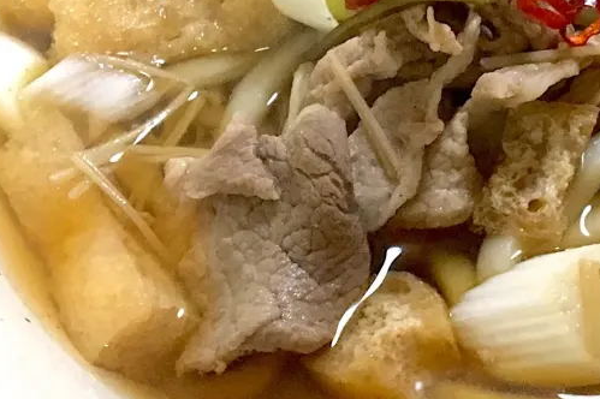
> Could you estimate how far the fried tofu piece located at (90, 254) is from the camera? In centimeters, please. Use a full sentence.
The fried tofu piece located at (90, 254) lies at roughly 23.6 centimeters from the camera.
